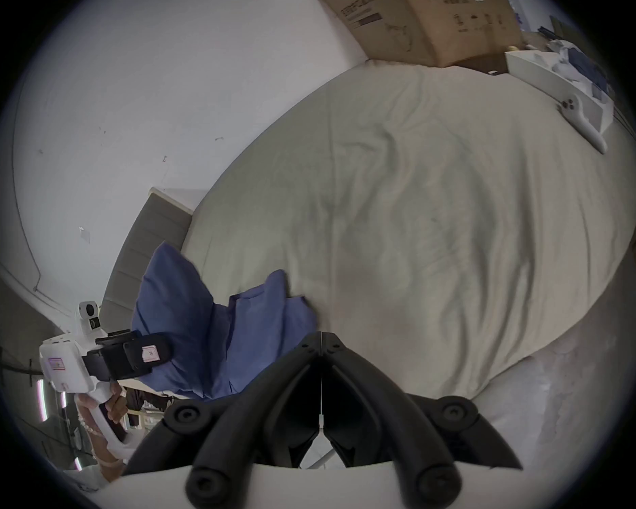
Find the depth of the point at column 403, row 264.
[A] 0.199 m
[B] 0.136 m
A
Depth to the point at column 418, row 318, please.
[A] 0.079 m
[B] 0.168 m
B
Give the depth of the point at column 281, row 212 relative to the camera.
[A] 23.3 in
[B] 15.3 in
B
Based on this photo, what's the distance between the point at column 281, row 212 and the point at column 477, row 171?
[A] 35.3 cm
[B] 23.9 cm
A
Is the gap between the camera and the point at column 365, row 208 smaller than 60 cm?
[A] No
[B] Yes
B
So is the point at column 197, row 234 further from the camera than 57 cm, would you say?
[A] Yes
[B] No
A
